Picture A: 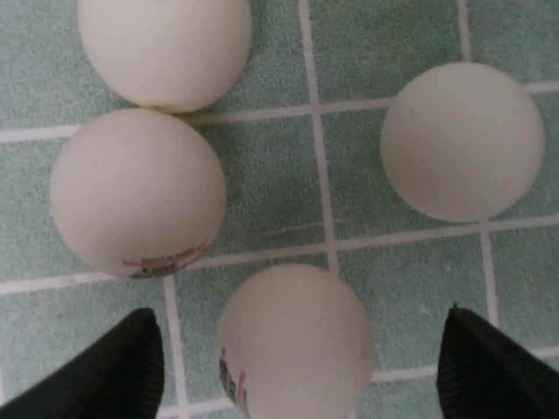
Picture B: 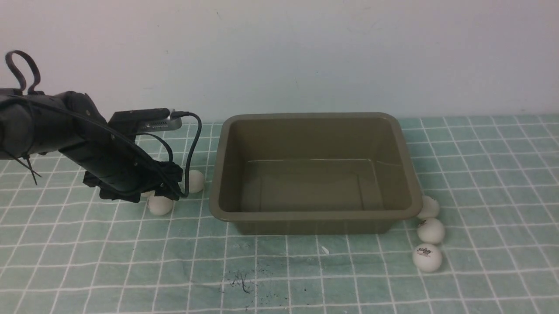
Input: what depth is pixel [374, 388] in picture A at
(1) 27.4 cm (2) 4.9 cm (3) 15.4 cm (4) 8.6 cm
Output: (3)
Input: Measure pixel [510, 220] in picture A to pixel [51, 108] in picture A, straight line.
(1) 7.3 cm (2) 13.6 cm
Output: (2)
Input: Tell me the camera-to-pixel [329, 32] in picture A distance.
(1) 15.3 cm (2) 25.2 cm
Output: (1)
